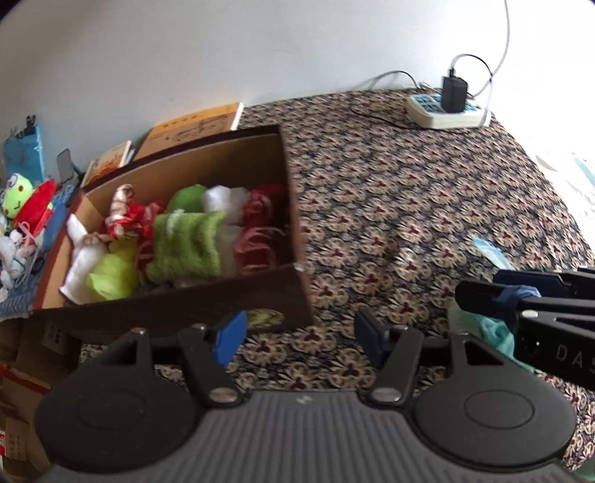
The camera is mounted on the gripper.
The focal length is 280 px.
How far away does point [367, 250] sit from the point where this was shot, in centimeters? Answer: About 31.5 centimeters
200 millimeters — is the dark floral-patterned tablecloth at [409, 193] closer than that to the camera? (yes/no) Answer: No
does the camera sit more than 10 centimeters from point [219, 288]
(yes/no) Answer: Yes
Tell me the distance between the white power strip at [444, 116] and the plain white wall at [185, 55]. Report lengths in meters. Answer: About 0.572 meters
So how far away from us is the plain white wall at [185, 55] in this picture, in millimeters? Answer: About 481 millimeters
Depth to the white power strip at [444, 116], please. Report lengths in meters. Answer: About 0.422 meters
